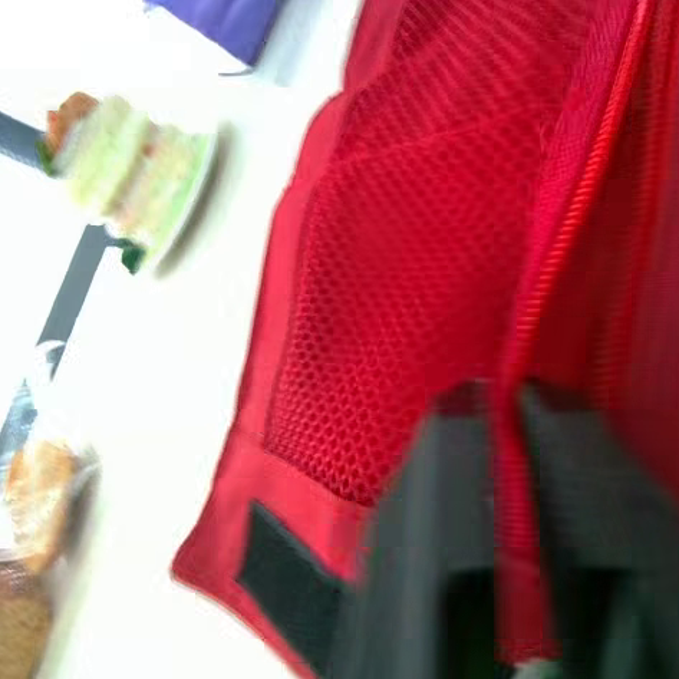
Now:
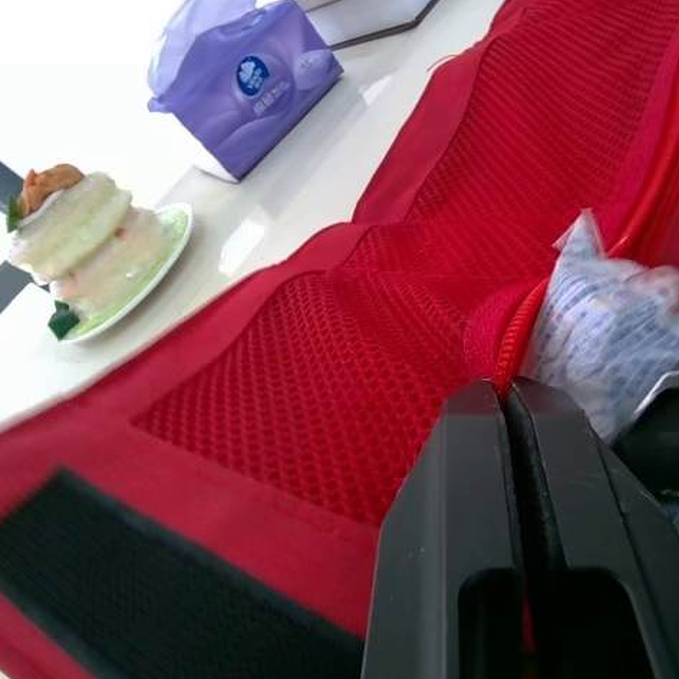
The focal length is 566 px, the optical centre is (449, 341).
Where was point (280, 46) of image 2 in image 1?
out of view
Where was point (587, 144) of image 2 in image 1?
out of view
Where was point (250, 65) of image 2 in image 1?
out of view
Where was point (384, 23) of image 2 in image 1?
out of view
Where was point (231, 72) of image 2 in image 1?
out of view
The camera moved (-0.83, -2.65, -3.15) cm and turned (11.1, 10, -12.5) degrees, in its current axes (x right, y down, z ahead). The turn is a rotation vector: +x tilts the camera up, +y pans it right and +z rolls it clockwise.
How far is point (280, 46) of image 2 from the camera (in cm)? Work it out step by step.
Match in image 1: out of view, so can't triangulate
Depth by eye ~ 42.2 cm
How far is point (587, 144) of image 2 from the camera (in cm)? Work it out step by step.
Match in image 1: out of view, so can't triangulate
Depth by eye ~ 17.0 cm
